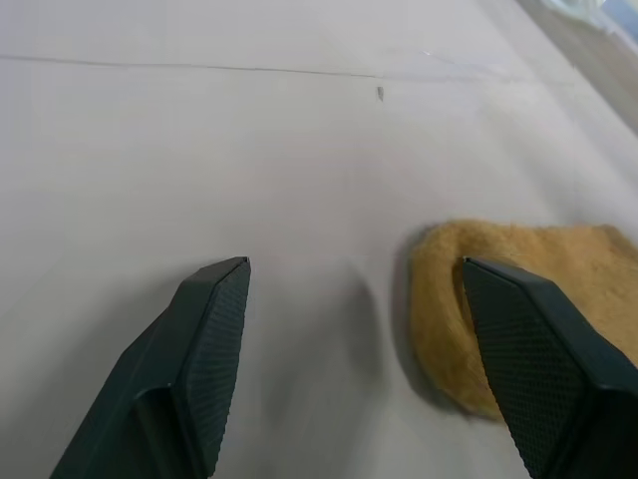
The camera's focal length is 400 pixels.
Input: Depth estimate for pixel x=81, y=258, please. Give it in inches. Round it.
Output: 3
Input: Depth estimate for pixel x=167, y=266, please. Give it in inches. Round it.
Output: 4
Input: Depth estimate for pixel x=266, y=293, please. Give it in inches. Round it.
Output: 4
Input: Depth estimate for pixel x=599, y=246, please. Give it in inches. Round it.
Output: 7
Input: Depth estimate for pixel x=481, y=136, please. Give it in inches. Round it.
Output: 7
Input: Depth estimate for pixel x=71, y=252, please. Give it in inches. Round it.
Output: 3
